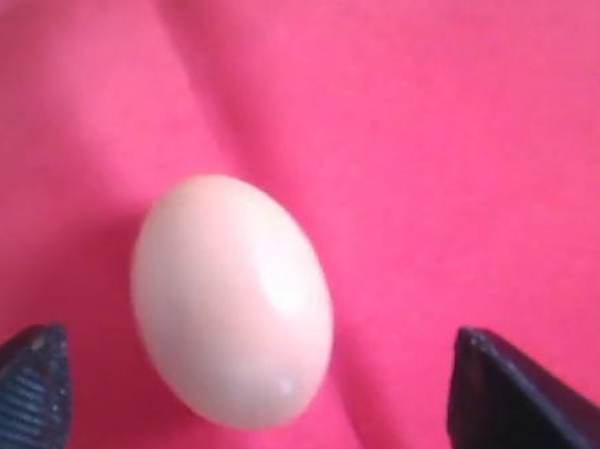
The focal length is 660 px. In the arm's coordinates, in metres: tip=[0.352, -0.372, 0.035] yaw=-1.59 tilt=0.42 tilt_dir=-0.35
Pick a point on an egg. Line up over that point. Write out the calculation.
Egg: at (230, 297)
Where the gripper would land: (258, 359)
Error right in the image ≈ -0.005 m
Error up in the image ≈ 0.012 m
Image right, in the arm's axes = (cos(yaw), sin(yaw)) = (cos(-1.59), sin(-1.59)) = (-0.019, -1.000)
Image up, in the arm's axes = (-sin(yaw), cos(yaw)) = (1.000, -0.019)
Move = error right × image right + error up × image up = -0.005 × (-0.019, -1.000) + 0.012 × (1.000, -0.019) = (0.012, 0.005) m
Target = tip + move = (0.352, -0.372) + (0.012, 0.005) = (0.364, -0.367) m
Length of the move = √(0.012² + 0.005²) = 0.013 m
Already lined up (within 0.02 m)? 0.013 < 0.02, so yes
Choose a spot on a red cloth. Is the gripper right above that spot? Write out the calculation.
Red cloth: at (455, 82)
Where the gripper would land: (258, 359)
Error right in the image ≈ 0.061 m
Error up in the image ≈ 0.066 m
Image right, in the arm's axes = (cos(yaw), sin(yaw)) = (cos(-1.59), sin(-1.59)) = (-0.019, -1.000)
Image up, in the arm's axes = (-sin(yaw), cos(yaw)) = (1.000, -0.019)
Move = error right × image right + error up × image up = 0.061 × (-0.019, -1.000) + 0.066 × (1.000, -0.019) = (0.065, -0.062) m
Target = tip + move = (0.352, -0.372) + (0.065, -0.062) = (0.417, -0.434) m
Length of the move = √(0.065² + (-0.062)²) = 0.090 m
Lined up (within 0.02 m)? 0.090 ≥ 0.02, so no
